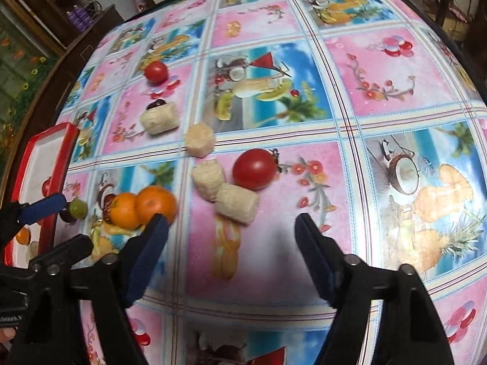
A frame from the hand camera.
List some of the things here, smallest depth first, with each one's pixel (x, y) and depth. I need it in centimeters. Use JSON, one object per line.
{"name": "white corn cob piece", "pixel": [239, 204], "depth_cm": 13.9}
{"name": "red tomato", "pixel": [255, 169], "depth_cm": 14.5}
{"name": "white corn cob piece", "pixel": [208, 176], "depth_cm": 15.5}
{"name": "white corn cob piece", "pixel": [199, 139], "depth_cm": 17.8}
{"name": "white corn cob piece", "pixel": [156, 120], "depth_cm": 20.1}
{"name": "red tomato", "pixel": [157, 72], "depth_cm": 24.8}
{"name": "purple bottle", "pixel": [83, 16], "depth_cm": 92.0}

